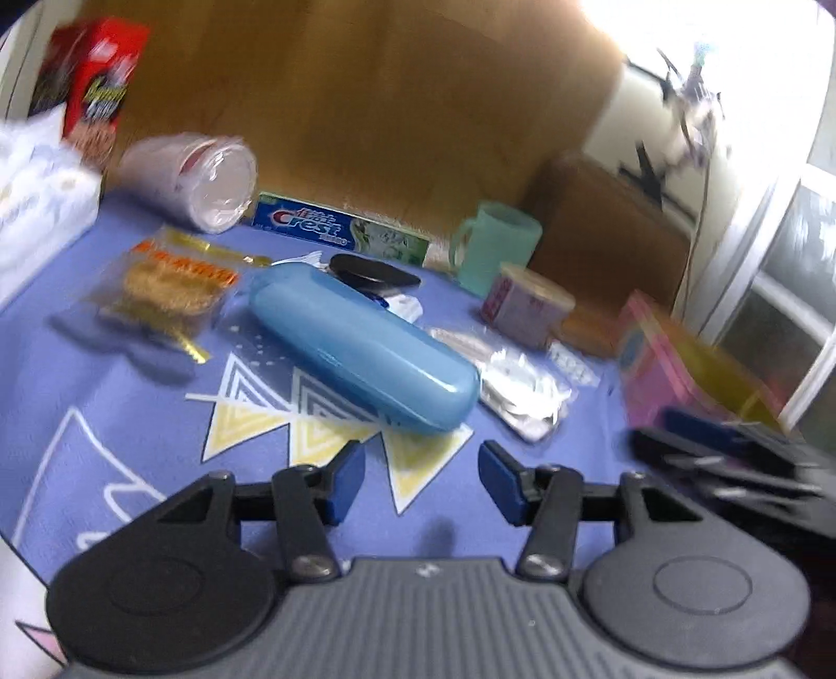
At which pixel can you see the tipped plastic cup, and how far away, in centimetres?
(x=199, y=183), 25.9 cm
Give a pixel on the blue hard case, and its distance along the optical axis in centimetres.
(x=361, y=345), 19.0 cm
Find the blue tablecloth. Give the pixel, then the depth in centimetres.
(x=131, y=418), 12.6 cm
